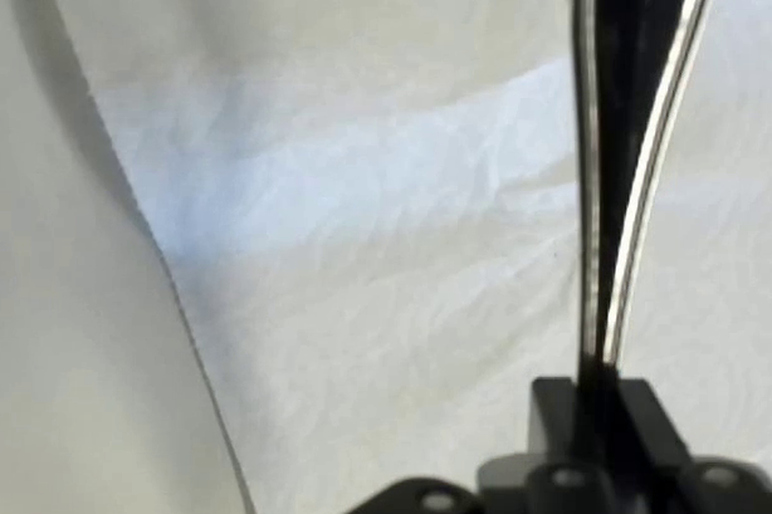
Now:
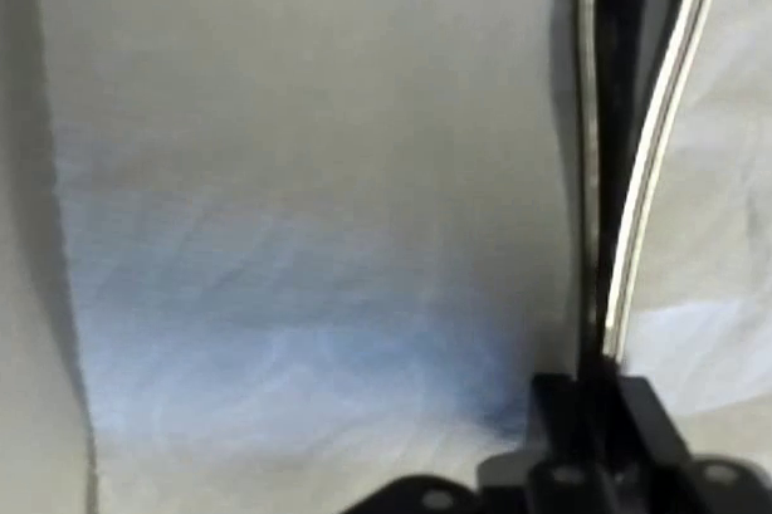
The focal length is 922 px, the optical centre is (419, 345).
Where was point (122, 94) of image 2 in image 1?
[114, 22]
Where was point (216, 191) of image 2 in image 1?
[191, 69]
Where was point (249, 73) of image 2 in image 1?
out of view
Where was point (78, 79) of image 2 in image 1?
[86, 20]
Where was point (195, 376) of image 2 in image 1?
[218, 203]
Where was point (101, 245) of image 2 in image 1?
[131, 126]
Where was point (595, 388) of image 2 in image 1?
on the gripper
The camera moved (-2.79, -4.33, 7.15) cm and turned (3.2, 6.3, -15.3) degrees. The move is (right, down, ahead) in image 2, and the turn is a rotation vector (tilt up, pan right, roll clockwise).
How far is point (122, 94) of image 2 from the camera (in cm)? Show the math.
Same point in image 1: (114, 22)
Lens distortion: small
Corrected for the turn = (114, 22) rotated by (-3.2, -6.3, 15.3) degrees = (99, -16)
Shift in y = -16 - 94 = -110 px
Pixels from centre = -16 - 345 = -361 px
Depth = (focal length * move down - pixels from centre * move ahead) / shift = (922 * (-4.33) - (-361) * 7.15) / (-110) = (-3992.26 - (-2581.15)) / (-110) = -1411.11 / (-110) = 12.8 cm
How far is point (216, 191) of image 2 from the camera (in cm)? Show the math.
Same point in image 1: (191, 69)
Lens distortion: small
Corrected for the turn = (191, 69) rotated by (-3.2, -6.3, 15.3) degrees = (162, 52)
Shift in y = 52 - 191 = -139 px
Pixels from centre = 52 - 345 = -293 px
Depth = (focal length * move down - pixels from centre * move ahead) / shift = (922 * (-4.33) - (-293) * 7.15) / (-139) = (-3992.26 - (-2094.95)) / (-139) = -1897.31 / (-139) = 13.6 cm
